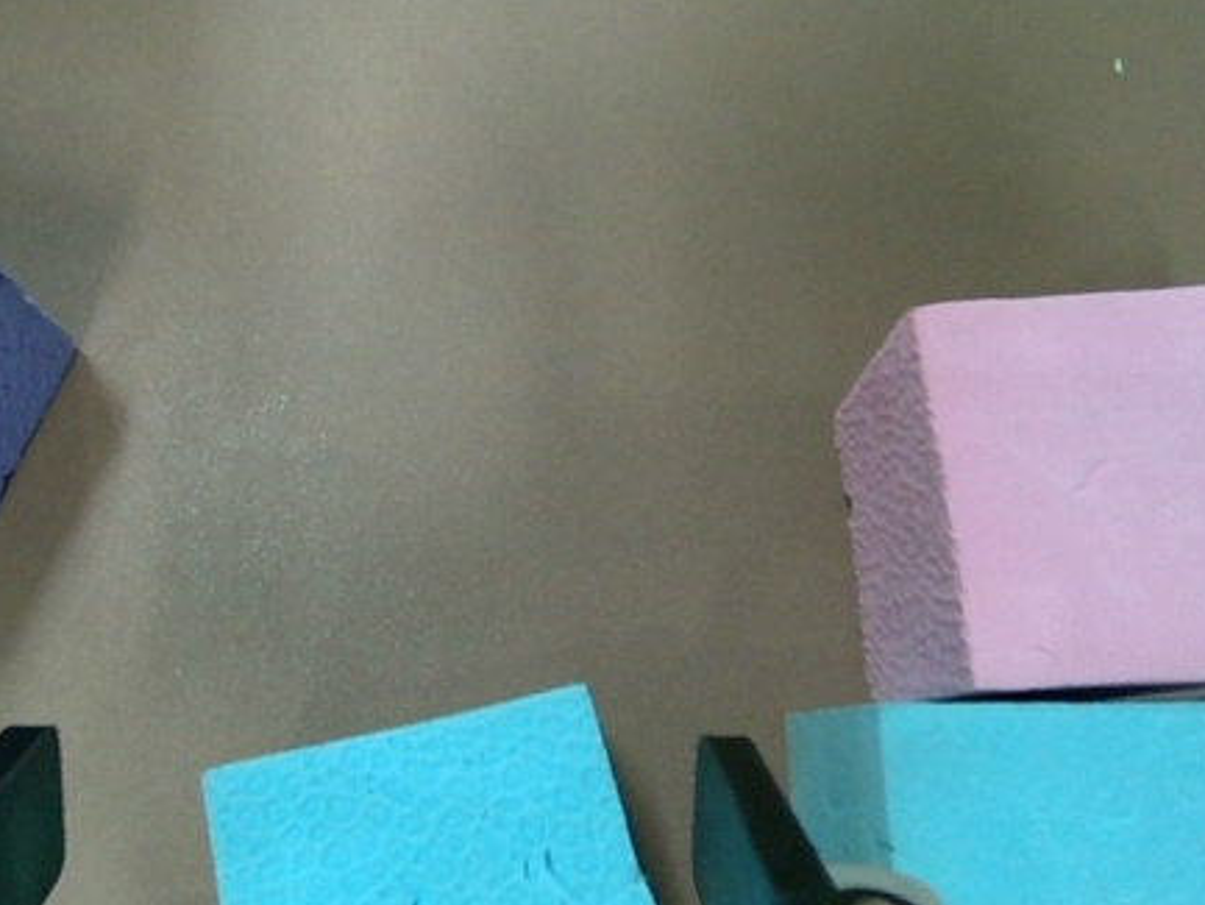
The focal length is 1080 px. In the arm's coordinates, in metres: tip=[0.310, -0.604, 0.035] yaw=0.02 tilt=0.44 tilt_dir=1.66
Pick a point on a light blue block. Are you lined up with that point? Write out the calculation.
Light blue block: pixel (424, 884)
Spot straight below the gripper: (380, 790)
Offset right in the picture ≈ 0.008 m
Offset up in the picture ≈ -0.012 m
Picture right, in the arm's axes = (cos(yaw), sin(yaw)) = (cos(0.02), sin(0.02)) = (1.000, 0.020)
Picture up, in the arm's axes = (-sin(yaw), cos(yaw)) = (-0.020, 1.000)
Move = offset right × picture right + offset up × picture up = 0.008 × (1.000, 0.020) + (-0.012) × (-0.020, 1.000) = (0.008, -0.012) m
Target = tip + move = (0.310, -0.604) + (0.008, -0.012) = (0.318, -0.616) m
Distance to move = √(0.008² + (-0.012)²) = 0.014 m
Lined up (within 0.02 m)? 0.014 < 0.02, so yes
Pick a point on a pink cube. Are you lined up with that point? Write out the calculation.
Pink cube: pixel (1086, 480)
Spot straight below the gripper: (380, 790)
Offset right in the picture ≈ 0.107 m
Offset up in the picture ≈ 0.041 m
Picture right, in the arm's axes = (cos(yaw), sin(yaw)) = (cos(0.02), sin(0.02)) = (1.000, 0.020)
Picture up, in the arm's axes = (-sin(yaw), cos(yaw)) = (-0.020, 1.000)
Move = offset right × picture right + offset up × picture up = 0.107 × (1.000, 0.020) + 0.041 × (-0.020, 1.000) = (0.106, 0.043) m
Target = tip + move = (0.310, -0.604) + (0.106, 0.043) = (0.416, -0.561) m
Distance to move = √(0.106² + 0.043²) = 0.114 m
Lined up (within 0.02 m)? 0.114 ≥ 0.02, so no
